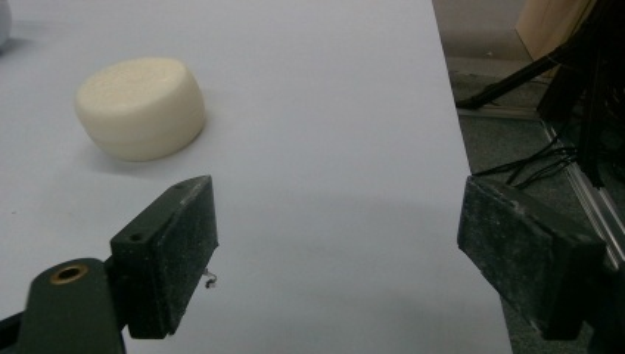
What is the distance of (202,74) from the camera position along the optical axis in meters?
0.249

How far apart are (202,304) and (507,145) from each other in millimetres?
1161

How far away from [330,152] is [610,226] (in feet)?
3.332

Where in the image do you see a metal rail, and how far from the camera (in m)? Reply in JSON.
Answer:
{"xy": [587, 195], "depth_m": 0.886}

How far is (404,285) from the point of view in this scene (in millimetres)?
124

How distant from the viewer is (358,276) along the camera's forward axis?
0.128 meters

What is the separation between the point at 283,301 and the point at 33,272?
0.360 ft

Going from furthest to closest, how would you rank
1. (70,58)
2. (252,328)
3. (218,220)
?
(70,58) → (218,220) → (252,328)

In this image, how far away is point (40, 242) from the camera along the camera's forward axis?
147mm

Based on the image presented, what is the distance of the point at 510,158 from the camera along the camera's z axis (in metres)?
1.006

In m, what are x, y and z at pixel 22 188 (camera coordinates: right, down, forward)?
(-0.156, 0.006, 0.172)

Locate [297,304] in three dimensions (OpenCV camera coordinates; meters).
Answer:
(-0.006, 0.049, 0.122)

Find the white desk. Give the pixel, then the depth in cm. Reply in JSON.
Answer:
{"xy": [317, 95], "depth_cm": 21.8}

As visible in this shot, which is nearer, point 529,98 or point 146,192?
point 146,192

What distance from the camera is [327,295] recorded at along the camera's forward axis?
123mm

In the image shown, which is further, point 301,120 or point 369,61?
point 369,61

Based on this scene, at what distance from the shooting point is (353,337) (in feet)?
0.370

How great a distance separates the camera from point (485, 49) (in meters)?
1.317
